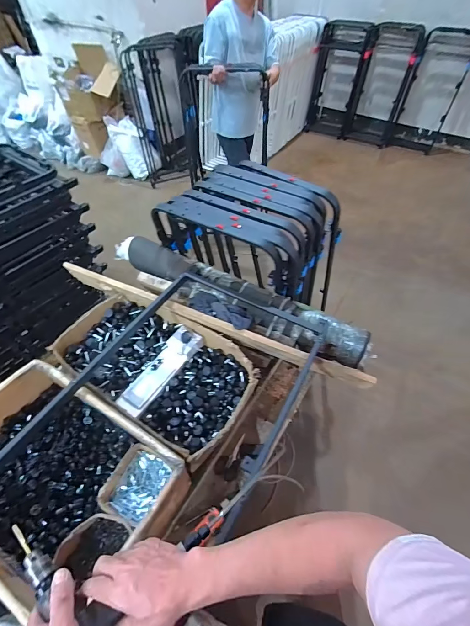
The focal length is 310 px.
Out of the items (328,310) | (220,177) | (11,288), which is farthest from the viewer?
(328,310)

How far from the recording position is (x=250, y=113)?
2.09m

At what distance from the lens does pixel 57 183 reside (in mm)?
1331

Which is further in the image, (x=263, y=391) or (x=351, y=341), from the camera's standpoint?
(x=263, y=391)

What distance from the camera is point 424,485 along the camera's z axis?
4.716 ft

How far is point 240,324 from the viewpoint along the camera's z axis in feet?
2.91

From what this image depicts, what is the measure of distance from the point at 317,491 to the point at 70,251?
67.08 inches

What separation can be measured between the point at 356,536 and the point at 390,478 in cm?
145.7

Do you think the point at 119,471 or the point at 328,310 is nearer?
the point at 119,471

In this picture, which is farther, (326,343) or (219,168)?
(219,168)

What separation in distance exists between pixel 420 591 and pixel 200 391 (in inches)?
26.98

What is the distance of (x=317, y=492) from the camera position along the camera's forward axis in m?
1.41

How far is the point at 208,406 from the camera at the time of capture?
0.88 m

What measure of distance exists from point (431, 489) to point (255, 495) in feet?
2.69

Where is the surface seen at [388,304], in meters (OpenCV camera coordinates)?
(0.936, -0.052, 1.862)

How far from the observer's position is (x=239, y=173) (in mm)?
1159

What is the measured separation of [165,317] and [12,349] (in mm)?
1085

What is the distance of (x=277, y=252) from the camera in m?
0.91

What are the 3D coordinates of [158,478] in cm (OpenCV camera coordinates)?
(-19.1, 41.7, 76.7)

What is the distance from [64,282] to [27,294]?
220 mm

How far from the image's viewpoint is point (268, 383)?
1022 mm

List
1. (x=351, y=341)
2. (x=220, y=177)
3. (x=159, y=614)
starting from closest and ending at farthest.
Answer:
(x=159, y=614), (x=351, y=341), (x=220, y=177)

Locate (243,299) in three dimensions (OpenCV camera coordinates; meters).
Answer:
(0.028, -0.043, 0.975)
